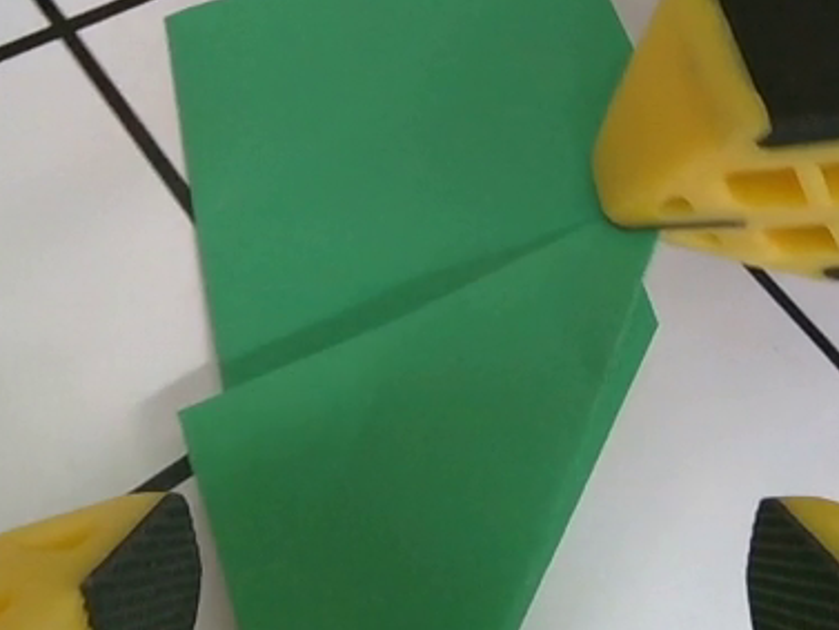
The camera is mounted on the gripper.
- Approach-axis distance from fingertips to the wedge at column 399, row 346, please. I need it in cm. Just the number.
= 8.1
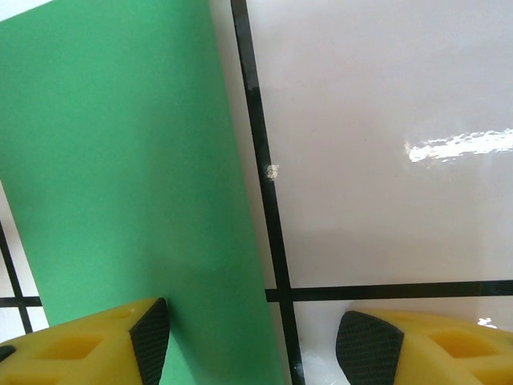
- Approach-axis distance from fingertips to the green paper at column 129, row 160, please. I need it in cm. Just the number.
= 1.0
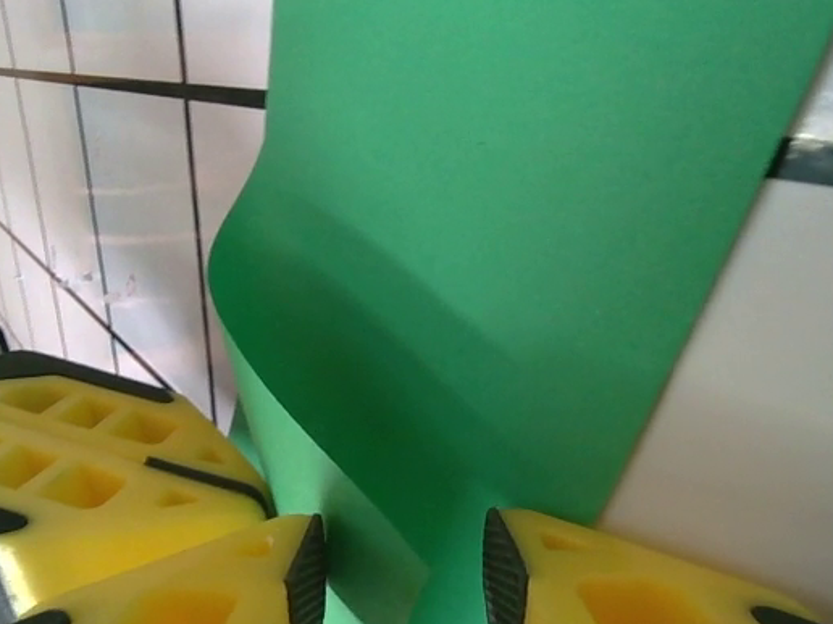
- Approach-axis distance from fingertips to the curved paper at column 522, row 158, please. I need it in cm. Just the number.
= 1.6
